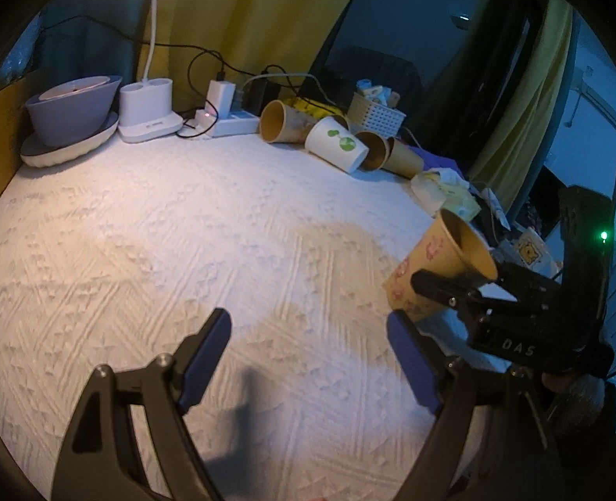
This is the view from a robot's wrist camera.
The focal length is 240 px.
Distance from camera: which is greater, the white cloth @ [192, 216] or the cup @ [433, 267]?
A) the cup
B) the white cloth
B)
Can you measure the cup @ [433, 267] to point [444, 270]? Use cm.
0.9 centimetres.
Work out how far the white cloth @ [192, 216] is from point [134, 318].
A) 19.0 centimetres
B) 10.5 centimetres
B)
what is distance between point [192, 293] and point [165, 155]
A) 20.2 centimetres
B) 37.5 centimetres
A)
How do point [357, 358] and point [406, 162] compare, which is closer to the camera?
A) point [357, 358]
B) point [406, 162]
A)
